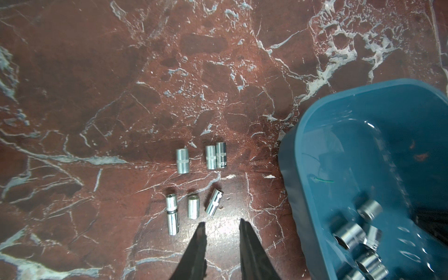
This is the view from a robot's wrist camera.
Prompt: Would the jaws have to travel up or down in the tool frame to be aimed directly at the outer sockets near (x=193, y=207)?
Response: The gripper should go down.

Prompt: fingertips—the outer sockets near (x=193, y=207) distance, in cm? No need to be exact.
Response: Around 8 cm, I'd say.

